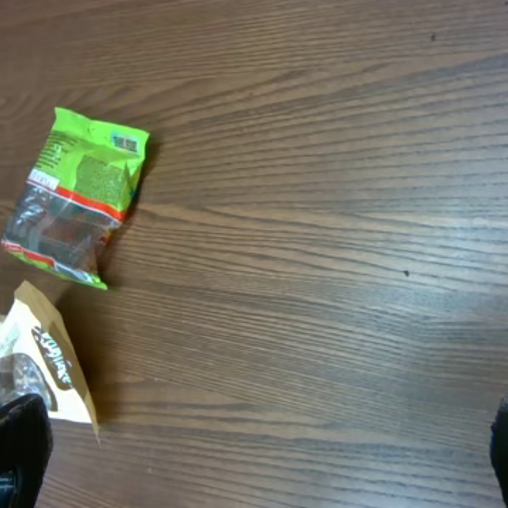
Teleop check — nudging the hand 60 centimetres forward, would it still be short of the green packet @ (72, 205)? Nope
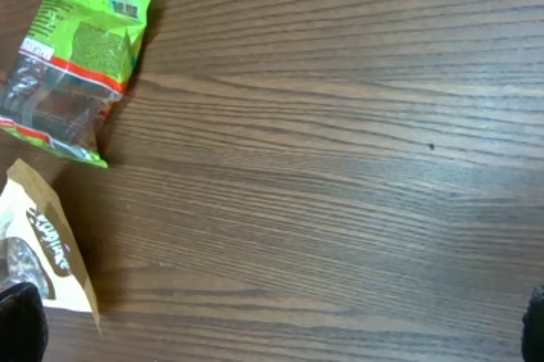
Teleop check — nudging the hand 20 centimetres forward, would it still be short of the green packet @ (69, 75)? Yep
